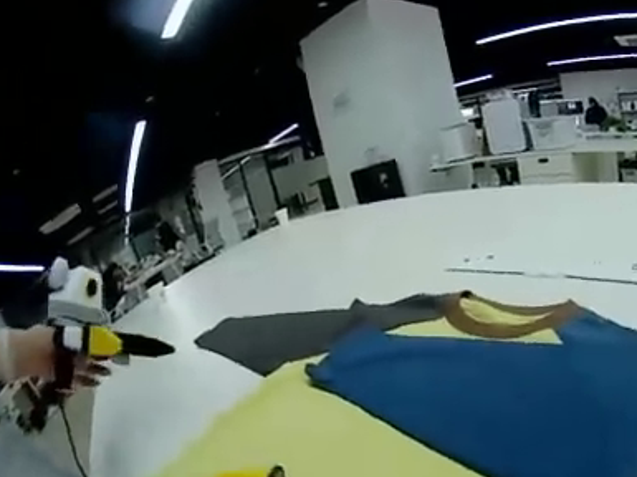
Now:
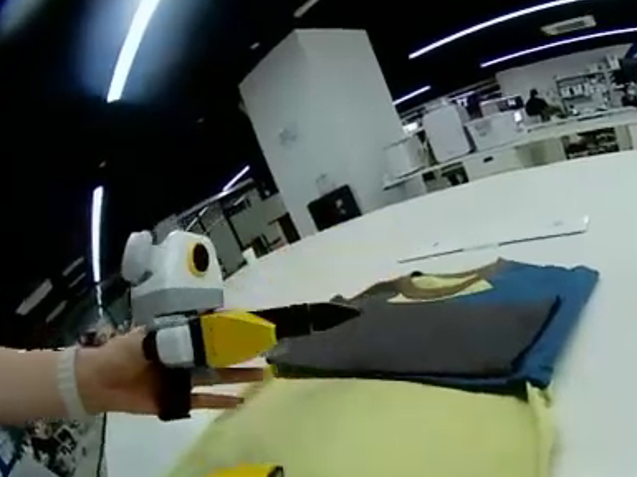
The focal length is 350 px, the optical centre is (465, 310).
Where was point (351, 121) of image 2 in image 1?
[408, 97]
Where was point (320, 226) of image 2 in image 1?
[360, 198]
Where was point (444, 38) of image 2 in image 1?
[514, 30]
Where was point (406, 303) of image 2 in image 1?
[453, 339]
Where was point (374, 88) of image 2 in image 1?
[437, 68]
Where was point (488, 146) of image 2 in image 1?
[545, 147]
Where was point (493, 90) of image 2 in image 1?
[555, 90]
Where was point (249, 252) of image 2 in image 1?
[282, 212]
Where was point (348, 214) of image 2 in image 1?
[391, 191]
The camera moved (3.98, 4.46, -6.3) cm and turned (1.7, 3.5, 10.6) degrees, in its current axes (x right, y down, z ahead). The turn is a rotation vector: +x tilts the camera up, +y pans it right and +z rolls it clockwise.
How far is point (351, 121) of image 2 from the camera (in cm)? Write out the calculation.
Match in image 1: (408, 97)
Lens distortion: too large to triangulate
Depth by eye ≈ 255.5 cm
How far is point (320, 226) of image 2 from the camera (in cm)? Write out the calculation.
Match in image 1: (360, 198)
Lens distortion: too large to triangulate
Depth by eye ≈ 267.1 cm
